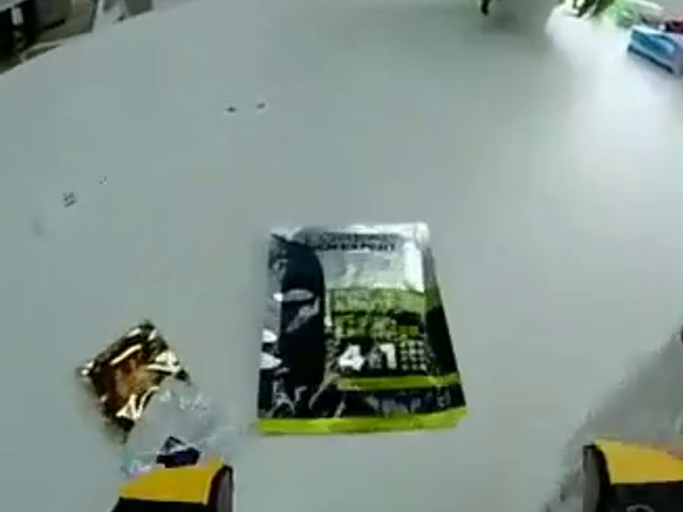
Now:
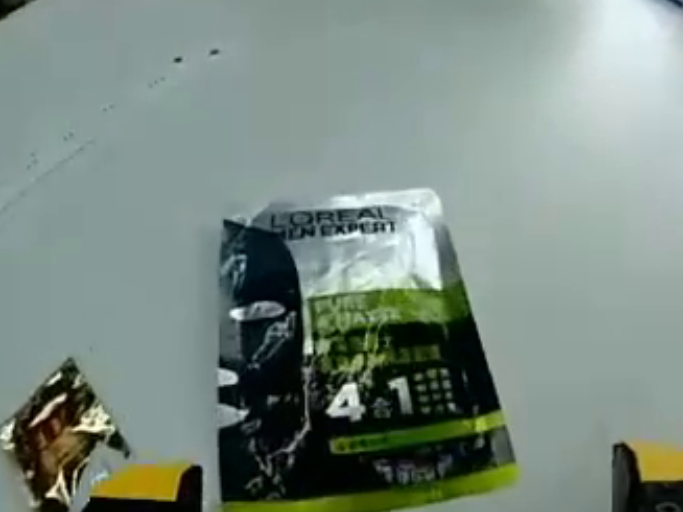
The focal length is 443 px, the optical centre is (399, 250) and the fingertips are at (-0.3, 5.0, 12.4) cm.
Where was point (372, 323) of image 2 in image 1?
[372, 308]
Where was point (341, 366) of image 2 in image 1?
[350, 334]
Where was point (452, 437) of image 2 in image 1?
[421, 387]
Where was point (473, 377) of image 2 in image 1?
[439, 348]
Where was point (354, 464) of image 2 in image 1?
[354, 400]
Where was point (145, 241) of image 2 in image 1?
[208, 243]
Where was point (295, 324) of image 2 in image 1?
[319, 305]
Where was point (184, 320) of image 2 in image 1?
[237, 298]
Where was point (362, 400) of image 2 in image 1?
[361, 356]
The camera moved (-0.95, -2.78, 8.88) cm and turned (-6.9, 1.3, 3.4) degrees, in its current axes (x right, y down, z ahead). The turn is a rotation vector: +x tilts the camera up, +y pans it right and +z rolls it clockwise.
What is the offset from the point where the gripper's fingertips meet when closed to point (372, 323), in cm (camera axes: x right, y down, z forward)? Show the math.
Match in image 1: (372, 308)
Lens distortion: small
With the camera's turn undone = (372, 308) rotated by (6.9, -1.3, -3.4) degrees = (364, 256)
Disparity in y = 256 - 323 = -67 px
Pixels from centre = 256 - 250 = 6 px
Depth = (focal length × move down - pixels from centre × move ahead) / disparity = (443 × (-2.78) - 6 × 8.88) / (-67) = (-1231.54 - 53.28) / (-67) = -1284.82 / (-67) = 19.2 cm
Right of the camera = (x - centre x) × depth / focal length = (372 - 399) × 19.2 / 443 = -1.2 cm
Down from the camera = (y - centre y) × depth / focal length = (323 - 250) × 19.2 / 443 = 3.2 cm
Offset = (right, down, depth) - fingertips = (-1.2, 3.2, 19.2) - (-0.3, 5.0, 12.4) = (-0.9, -1.8, 6.8) cm
Between the fingers? no
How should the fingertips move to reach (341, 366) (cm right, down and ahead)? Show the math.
Match in image 1: (350, 334)
Lens distortion: small
With the camera's turn undone = (350, 334) rotated by (6.9, -1.3, -3.4) degrees = (344, 283)
Disparity in y = 283 - 366 = -83 px
Pixels from centre = 283 - 250 = 33 px
Depth = (focal length × move down - pixels from centre × move ahead) / disparity = (443 × (-2.78) - 33 × 8.88) / (-83) = (-1231.54 - 293.04) / (-83) = -1524.58 / (-83) = 18.4 cm
Right of the camera ≈ -2.5 cm
Down from the camera ≈ 5.0 cm
Offset = (right, down, depth) - fingertips = (-2.5, 5.0, 18.4) - (-0.3, 5.0, 12.4) = (-2.2, 0.0, 6.0) cm
Between the fingers? no
